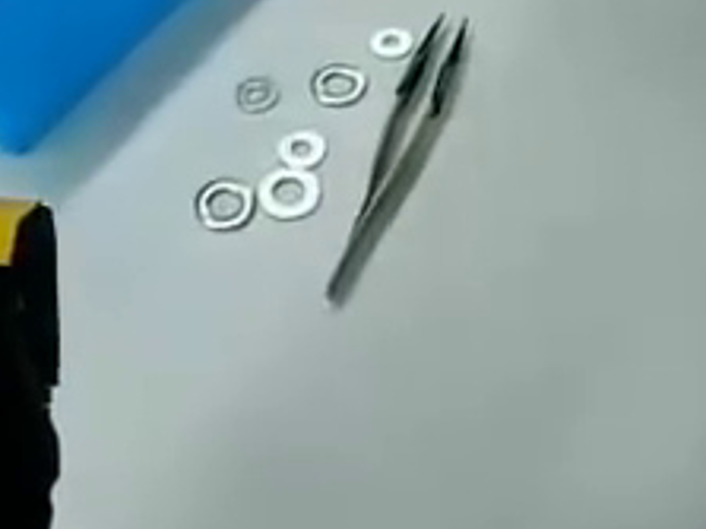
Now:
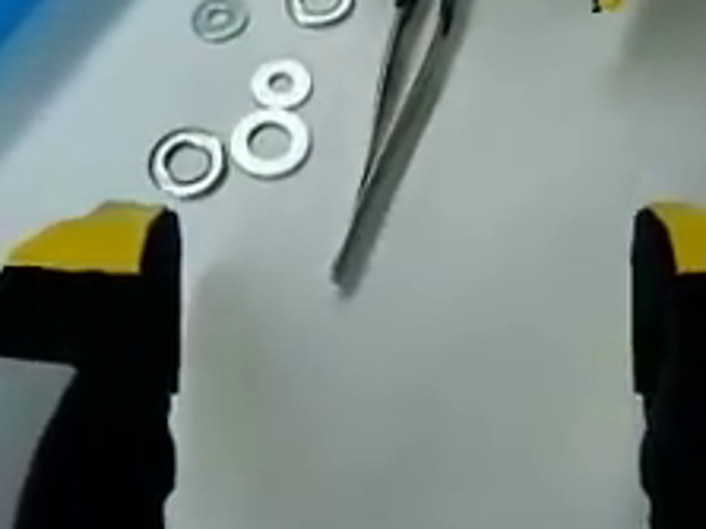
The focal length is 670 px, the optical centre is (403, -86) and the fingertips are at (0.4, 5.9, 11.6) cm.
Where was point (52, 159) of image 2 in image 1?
[119, 196]
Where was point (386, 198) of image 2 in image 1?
[374, 237]
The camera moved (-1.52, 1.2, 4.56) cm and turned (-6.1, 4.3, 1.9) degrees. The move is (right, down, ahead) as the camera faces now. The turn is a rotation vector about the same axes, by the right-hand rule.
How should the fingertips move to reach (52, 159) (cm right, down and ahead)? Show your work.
Same point in image 1: (119, 196)
Lens distortion: too large to triangulate
Depth ≈ 14.3 cm
Right of the camera ≈ -8.8 cm
Down from the camera ≈ 6.2 cm
From the fingertips = (right, down, depth) − fingertips = (-8.8, 6.2, 14.3) − (0.4, 5.9, 11.6) = (-9.2, 0.3, 2.7) cm
Between the fingers? no
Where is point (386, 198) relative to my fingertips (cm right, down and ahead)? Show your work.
Same point in image 1: (374, 237)
Lens distortion: large, but it has little effect on this depth
With the camera's turn undone = (374, 237) rotated by (6.1, -4.3, -1.9) degrees = (335, 156)
Shift in x = 335 − 386 = -51 px
Pixels from centre = 335 − 403 = -68 px
Depth = (focal length × move right − pixels from centre × move ahead) ÷ shift = (670 × (-1.52) − (-68) × 4.56) ÷ (-51) = (-1018.4 − (-310.08)) ÷ (-51) = -708.32 ÷ (-51) = 13.9 cm
Right of the camera ≈ -0.4 cm
Down from the camera ≈ 6.3 cm
From the fingertips = (right, down, depth) − fingertips = (-0.4, 6.3, 13.9) − (0.4, 5.9, 11.6) = (-0.8, 0.4, 2.3) cm
Between the fingers? no
